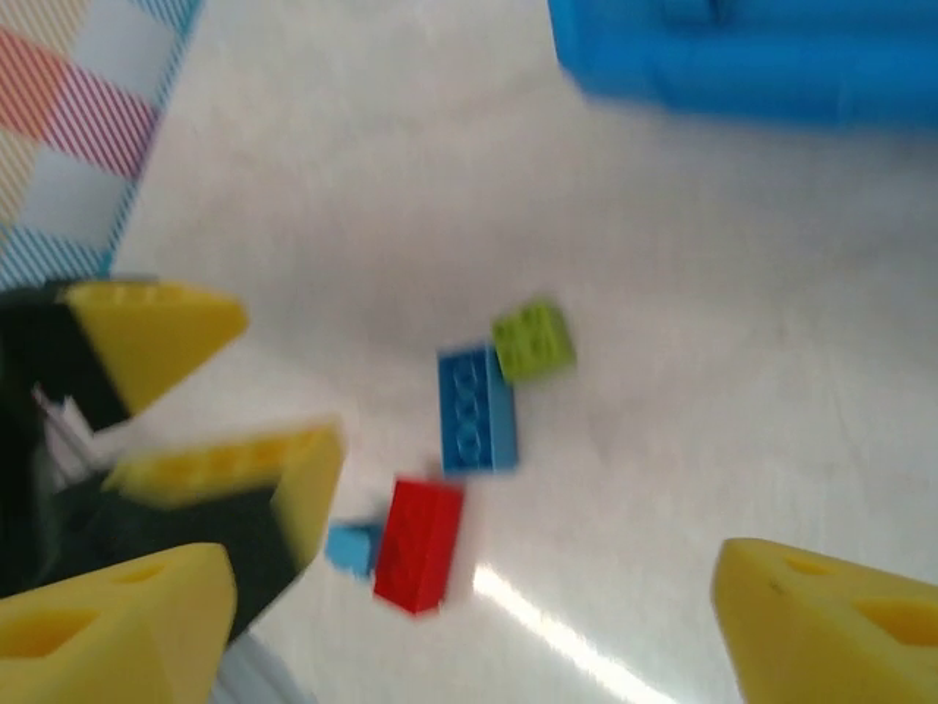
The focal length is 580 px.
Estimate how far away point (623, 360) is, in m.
0.266
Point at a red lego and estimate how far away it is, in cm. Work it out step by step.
Position in the image: (418, 543)
Edges: (404, 609), (431, 481)
Span in pixels = √((431 - 404)² + (609 - 481)²) = 131 px
True span ≈ 6.5 cm
Depth = focal length · true span / span in pixels = 580 · 6.5 / 131 = 28.8 cm
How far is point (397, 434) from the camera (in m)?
0.337
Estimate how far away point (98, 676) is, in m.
0.062
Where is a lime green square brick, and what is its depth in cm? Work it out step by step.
Position in the image: (532, 338)
Edges: (497, 350), (566, 330)
Span in pixels = √((566 - 497)² + (350 - 330)²) = 72 px
True span ≈ 3.5 cm
Depth = focal length · true span / span in pixels = 580 · 3.5 / 72 = 28.2 cm
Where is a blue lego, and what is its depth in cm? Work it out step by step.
Position in the image: (477, 399)
Edges: (472, 347), (481, 471)
Span in pixels = √((481 - 472)² + (471 - 347)²) = 124 px
True span ≈ 6.1 cm
Depth = focal length · true span / span in pixels = 580 · 6.1 / 124 = 28.5 cm
